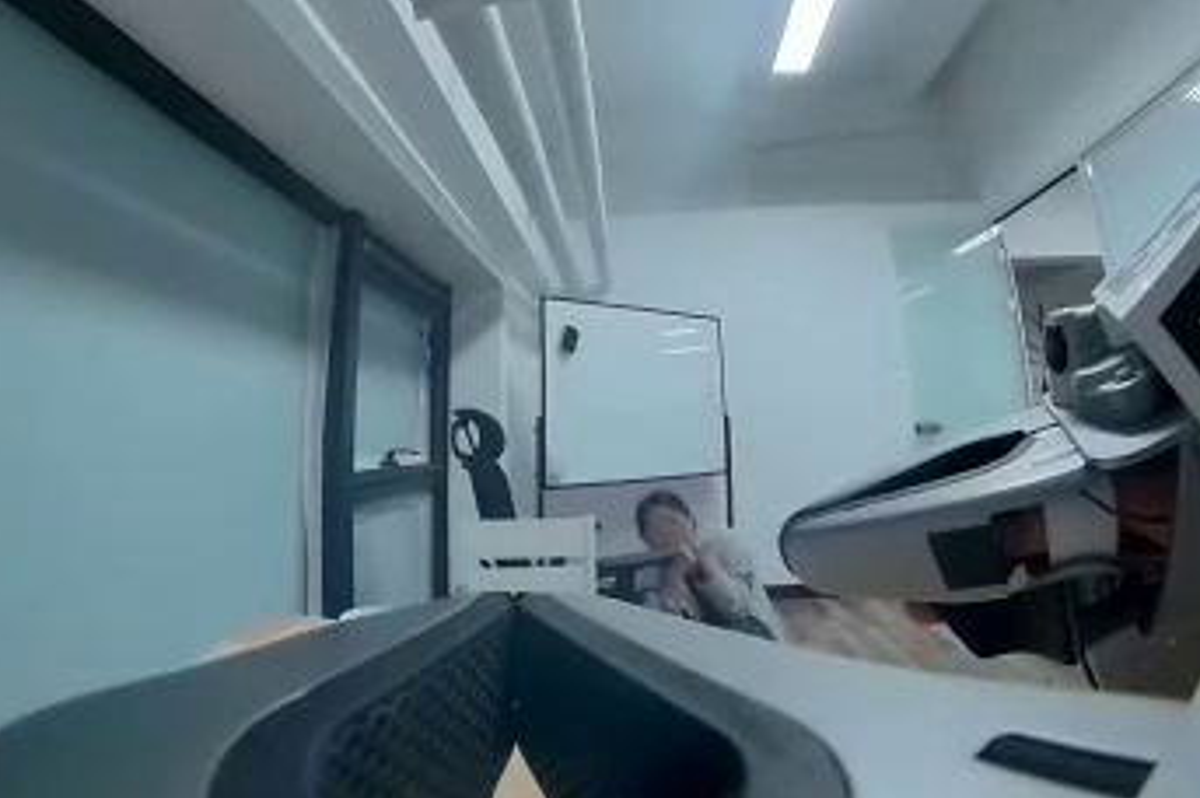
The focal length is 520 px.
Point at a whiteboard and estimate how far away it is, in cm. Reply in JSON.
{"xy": [638, 397], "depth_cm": 261.9}
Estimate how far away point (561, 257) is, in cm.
278.1
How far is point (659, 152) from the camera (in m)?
3.483
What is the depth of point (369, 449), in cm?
187.1
